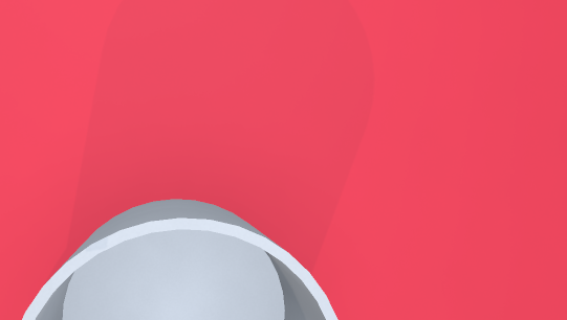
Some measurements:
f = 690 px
Straight-line distance, point (x=221, y=89) to point (x=40, y=186)? Report lengths in cm. A rough figure will do.
8
Give me the direct distance from point (x=471, y=26) to point (x=330, y=46). Report lengths in cm. A rough figure will do.
6
Need depth of point (x=509, y=265) from the camera. Report lengths in cm. A rough figure will do.
29
